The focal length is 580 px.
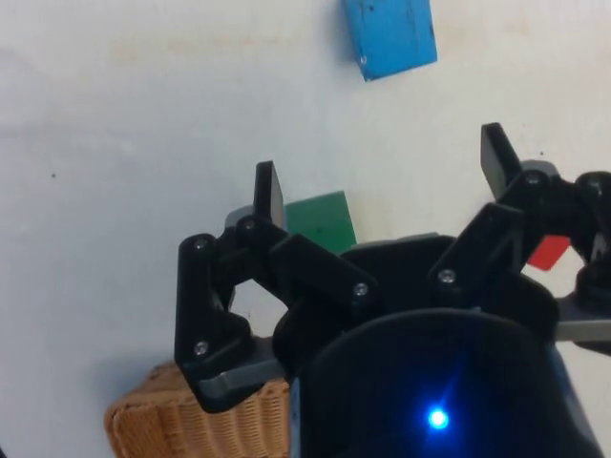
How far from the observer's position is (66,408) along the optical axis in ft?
1.944

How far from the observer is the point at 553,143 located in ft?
1.541

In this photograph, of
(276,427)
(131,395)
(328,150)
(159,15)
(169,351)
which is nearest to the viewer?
(159,15)

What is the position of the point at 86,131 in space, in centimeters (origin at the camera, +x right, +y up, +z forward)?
(-16.7, 8.2, 44.3)

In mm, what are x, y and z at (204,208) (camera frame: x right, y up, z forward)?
(-85, 25, 483)

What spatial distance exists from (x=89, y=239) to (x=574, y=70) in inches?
16.05

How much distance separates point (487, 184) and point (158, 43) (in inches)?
11.07

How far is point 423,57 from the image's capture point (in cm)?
37.5

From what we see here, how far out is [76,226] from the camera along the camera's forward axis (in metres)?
0.485

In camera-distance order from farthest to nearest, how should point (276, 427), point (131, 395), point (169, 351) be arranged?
point (276, 427) > point (169, 351) > point (131, 395)

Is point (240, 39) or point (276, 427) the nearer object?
point (240, 39)

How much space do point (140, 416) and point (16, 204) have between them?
22.7 cm

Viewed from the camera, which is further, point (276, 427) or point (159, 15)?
point (276, 427)

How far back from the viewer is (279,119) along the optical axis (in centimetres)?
44.6

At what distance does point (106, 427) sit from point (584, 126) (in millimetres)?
473

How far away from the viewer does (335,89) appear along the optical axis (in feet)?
1.432

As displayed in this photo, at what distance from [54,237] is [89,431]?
238 mm

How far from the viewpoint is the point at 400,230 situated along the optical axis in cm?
50.6

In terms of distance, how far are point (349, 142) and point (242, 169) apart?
0.291 ft

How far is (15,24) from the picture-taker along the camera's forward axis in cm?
40.1

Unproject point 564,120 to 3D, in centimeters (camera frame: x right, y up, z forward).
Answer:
(20.2, 9.3, 46.0)

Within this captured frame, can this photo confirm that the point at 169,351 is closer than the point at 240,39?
No

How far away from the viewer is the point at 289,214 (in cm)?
47.0
